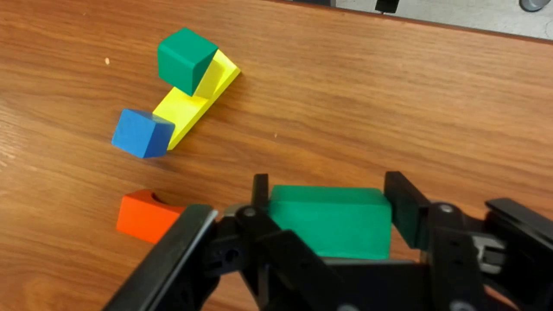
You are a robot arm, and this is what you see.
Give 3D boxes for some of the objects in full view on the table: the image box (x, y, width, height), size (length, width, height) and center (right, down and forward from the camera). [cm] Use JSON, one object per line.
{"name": "blue block", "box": [112, 109, 63, 49], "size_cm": [3.4, 3.3, 4.9], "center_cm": [-10.2, -1.8, 26.5]}

